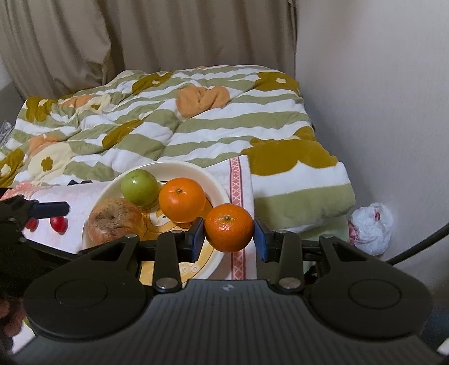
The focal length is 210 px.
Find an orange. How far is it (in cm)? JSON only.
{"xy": [228, 225], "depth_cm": 12.4}
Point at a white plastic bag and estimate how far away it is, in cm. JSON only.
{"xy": [371, 222], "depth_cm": 49.7}
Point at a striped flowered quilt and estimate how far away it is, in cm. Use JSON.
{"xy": [203, 117], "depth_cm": 76.7}
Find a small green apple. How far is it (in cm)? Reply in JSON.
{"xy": [141, 188], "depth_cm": 25.4}
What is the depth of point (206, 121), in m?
0.75
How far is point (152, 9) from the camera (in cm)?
90.4
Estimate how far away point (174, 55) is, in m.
1.18
